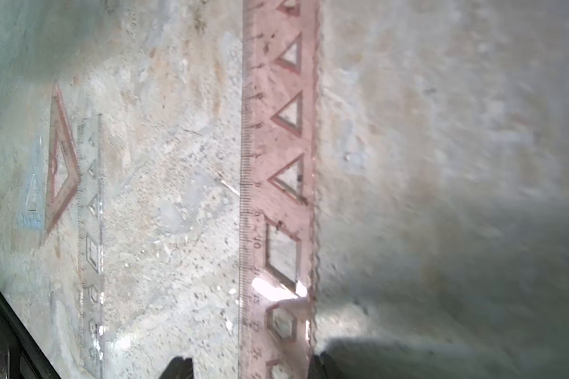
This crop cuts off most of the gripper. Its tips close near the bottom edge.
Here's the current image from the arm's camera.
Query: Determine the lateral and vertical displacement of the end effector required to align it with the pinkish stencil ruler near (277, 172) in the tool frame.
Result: 1.0 cm to the right, 5.2 cm up
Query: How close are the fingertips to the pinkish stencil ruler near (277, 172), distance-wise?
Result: about 6.2 cm
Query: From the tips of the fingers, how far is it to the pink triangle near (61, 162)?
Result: about 19.7 cm
